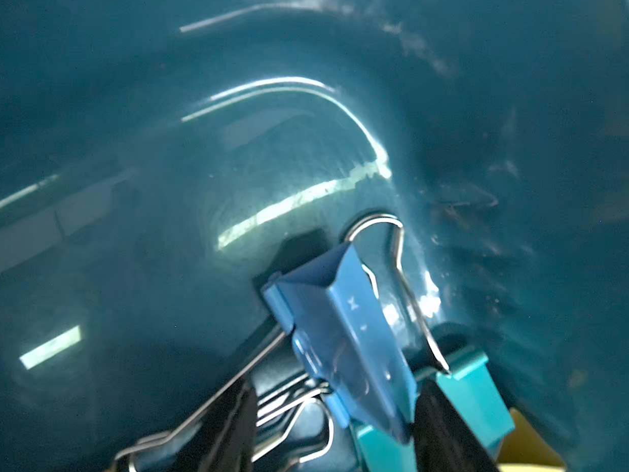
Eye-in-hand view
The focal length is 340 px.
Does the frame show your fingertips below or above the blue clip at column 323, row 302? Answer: below
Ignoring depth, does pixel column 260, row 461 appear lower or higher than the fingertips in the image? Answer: lower
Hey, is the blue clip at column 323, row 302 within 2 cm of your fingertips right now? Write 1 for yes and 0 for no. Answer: 0
